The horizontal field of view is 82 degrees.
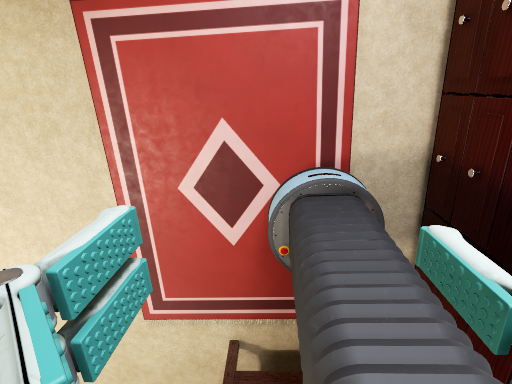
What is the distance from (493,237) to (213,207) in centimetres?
114.5

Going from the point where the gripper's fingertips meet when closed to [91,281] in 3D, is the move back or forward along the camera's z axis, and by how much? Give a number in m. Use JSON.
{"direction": "back", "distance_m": 0.035}

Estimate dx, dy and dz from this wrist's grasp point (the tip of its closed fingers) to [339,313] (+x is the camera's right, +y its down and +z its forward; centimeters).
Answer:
(15.9, 22.1, 45.9)

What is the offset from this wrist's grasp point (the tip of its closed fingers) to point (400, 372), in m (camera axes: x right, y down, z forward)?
(0.217, 0.258, 0.326)

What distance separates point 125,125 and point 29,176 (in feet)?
2.02

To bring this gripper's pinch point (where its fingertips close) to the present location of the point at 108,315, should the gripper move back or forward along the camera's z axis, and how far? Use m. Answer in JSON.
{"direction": "back", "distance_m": 0.025}

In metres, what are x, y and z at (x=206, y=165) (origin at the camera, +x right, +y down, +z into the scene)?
(-0.244, -0.131, 1.439)

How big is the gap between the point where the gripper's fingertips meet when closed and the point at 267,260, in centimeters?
152.2

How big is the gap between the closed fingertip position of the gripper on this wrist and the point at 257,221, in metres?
1.41

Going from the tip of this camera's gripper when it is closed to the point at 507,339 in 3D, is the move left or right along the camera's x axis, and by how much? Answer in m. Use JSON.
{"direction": "right", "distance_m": 0.061}

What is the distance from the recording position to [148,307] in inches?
69.58

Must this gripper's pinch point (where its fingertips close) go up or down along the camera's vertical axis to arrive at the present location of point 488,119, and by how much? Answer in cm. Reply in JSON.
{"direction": "up", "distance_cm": 26.0}

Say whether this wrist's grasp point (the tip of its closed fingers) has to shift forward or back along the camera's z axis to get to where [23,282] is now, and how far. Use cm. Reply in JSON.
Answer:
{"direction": "back", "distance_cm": 5.3}

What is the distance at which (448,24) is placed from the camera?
3.892 feet

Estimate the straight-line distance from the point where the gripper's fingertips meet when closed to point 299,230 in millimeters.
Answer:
875

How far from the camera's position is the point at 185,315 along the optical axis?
5.819 ft

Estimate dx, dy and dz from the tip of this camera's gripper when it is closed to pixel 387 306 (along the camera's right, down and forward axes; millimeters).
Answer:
(257, 208, 461)

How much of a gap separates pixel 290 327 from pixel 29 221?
1610mm

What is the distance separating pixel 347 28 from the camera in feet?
3.95

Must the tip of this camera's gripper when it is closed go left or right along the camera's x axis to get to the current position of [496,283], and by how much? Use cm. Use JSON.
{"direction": "right", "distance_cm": 6.2}
